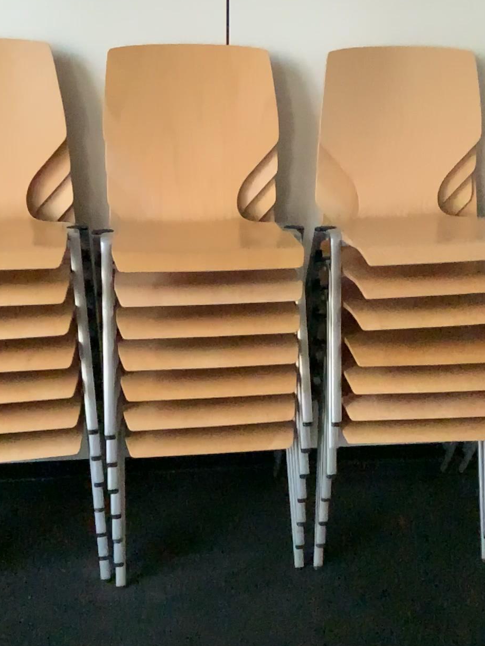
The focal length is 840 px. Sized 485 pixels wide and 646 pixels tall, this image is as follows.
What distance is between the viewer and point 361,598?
2166 millimetres

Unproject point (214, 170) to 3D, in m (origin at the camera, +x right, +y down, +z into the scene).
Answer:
(-0.07, -0.39, 2.18)

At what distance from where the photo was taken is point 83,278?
190 cm

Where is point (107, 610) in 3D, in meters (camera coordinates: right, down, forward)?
(-0.34, 0.73, 2.12)

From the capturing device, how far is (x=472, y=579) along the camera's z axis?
224 cm

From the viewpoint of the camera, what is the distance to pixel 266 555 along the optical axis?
7.66 ft

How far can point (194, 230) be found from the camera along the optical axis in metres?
1.94

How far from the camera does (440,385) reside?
203 cm

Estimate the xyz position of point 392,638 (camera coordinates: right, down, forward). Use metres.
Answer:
(0.37, 0.78, 2.03)

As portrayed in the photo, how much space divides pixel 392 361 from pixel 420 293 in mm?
180

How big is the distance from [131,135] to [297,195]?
1.65 ft

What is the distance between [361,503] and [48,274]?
1219 millimetres

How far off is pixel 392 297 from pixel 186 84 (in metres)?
0.76

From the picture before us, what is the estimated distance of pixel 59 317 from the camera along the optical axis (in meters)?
1.91

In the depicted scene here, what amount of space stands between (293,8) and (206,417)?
1.07 m

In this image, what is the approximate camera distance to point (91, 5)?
2.13m

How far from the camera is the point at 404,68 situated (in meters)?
2.20
